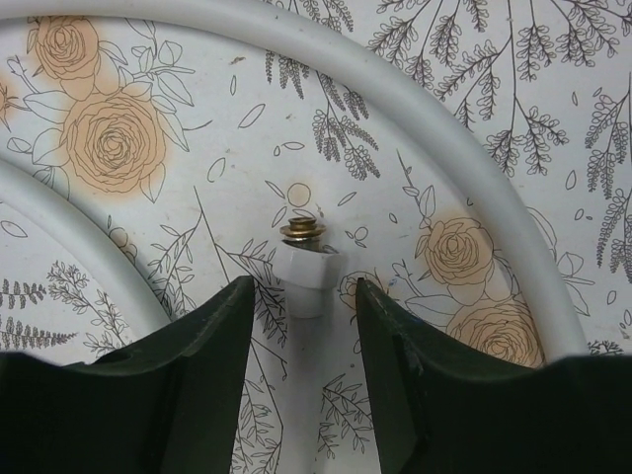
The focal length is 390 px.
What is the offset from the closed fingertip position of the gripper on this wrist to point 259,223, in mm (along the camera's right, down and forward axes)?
(-18, -25, 3)

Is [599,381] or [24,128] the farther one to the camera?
[24,128]

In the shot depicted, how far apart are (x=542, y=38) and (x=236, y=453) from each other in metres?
0.202

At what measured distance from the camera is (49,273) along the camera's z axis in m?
0.161

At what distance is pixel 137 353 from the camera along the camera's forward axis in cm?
7.8

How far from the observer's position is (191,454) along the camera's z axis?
7.6 cm

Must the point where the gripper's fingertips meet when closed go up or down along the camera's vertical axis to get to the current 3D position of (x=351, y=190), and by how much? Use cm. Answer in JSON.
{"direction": "up", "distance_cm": 3.7}

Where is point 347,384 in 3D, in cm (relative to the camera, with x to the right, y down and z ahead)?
(1.6, 5.9, 15.8)

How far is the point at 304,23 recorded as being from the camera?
0.132 m

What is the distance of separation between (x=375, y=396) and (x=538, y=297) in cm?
7.4

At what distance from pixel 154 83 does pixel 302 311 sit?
0.105 m

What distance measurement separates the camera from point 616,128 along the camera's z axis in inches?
5.47

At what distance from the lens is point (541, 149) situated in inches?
5.57

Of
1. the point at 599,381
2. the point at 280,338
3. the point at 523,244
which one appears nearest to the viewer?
the point at 599,381

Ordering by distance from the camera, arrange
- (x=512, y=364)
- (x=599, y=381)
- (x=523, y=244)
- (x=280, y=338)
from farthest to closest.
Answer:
(x=280, y=338), (x=523, y=244), (x=512, y=364), (x=599, y=381)

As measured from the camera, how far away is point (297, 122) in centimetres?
14.7

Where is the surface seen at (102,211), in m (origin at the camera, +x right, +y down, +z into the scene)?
(-0.084, -0.012, 0.157)

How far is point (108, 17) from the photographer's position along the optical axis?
0.481 feet

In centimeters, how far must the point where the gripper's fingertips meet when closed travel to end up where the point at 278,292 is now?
1.2

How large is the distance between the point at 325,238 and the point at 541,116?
3.59 inches

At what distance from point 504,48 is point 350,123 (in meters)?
0.061

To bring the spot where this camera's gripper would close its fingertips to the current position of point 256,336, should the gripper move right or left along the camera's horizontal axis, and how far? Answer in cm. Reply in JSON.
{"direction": "left", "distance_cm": 2.0}

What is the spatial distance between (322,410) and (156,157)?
0.122 m

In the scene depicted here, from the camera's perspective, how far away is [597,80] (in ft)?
0.451

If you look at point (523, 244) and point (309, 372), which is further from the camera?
point (309, 372)

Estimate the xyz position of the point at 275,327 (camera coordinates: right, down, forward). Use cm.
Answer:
(-1.3, 3.5, 15.7)

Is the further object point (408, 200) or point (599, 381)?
point (408, 200)
